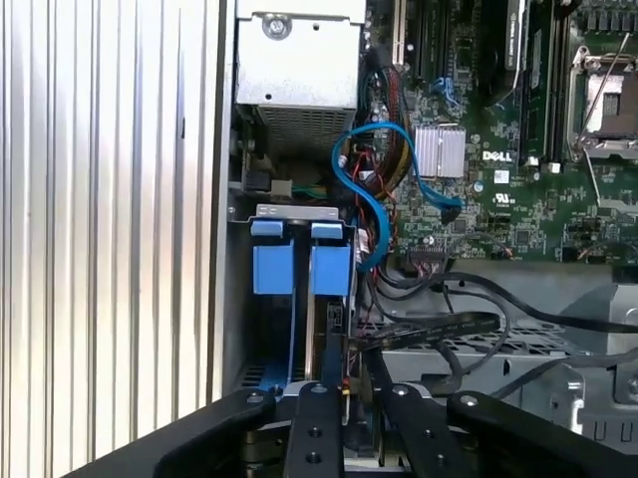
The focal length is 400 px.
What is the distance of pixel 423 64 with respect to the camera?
0.34 meters

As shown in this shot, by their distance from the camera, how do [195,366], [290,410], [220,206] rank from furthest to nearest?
[195,366] → [220,206] → [290,410]

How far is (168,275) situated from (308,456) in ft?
1.04

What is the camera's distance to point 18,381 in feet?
1.17

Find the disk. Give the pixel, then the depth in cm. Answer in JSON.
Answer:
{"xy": [329, 289], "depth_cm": 21.3}

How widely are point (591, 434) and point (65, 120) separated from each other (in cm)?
49.5

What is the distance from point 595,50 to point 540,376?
29.3 cm

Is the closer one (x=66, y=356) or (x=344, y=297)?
(x=344, y=297)

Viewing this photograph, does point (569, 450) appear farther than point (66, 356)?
No

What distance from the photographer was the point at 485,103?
0.32 meters

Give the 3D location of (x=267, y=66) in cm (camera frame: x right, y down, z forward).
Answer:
(-2.6, -9.0, 19.9)

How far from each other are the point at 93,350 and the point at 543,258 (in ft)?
1.38

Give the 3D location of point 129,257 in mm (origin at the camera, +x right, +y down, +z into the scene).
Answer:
(-172, 12, 358)

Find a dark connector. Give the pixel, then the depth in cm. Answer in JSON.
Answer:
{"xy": [334, 321], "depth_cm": 21.9}

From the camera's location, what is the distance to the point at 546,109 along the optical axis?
0.32m

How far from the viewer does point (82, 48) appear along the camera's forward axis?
1.151 ft

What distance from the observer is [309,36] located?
199 mm

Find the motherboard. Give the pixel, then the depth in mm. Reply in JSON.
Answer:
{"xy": [518, 179], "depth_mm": 351}

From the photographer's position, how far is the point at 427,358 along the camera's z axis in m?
0.27

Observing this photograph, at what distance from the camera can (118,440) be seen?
36.3 centimetres
